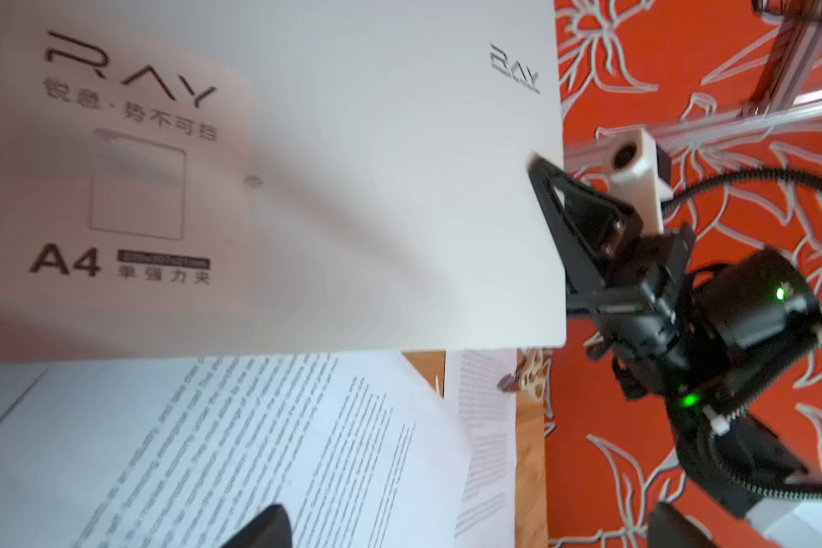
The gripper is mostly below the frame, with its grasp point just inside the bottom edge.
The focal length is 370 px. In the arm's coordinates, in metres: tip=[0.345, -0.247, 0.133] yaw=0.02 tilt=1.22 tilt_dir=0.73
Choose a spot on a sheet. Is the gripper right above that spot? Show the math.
Sheet: pixel (125, 469)
Going straight down, the gripper lands at: (192, 480)
Gap right in the picture ≈ -0.023 m
Gap up in the picture ≈ 0.007 m
Picture right, in the arm's axes = (cos(yaw), sin(yaw)) = (cos(0.02), sin(0.02)) = (1.000, 0.020)
Picture up, in the arm's axes = (-sin(yaw), cos(yaw)) = (-0.020, 1.000)
Move = gap right × picture right + gap up × picture up = -0.023 × (1.000, 0.020) + 0.007 × (-0.020, 1.000) = (-0.023, 0.007) m
Target = tip + move = (0.345, -0.247) + (-0.023, 0.007) = (0.322, -0.240) m
Length of the move = √((-0.023)² + 0.007²) = 0.024 m
Lined up (within 0.02 m)? 0.024 ≥ 0.02, so no
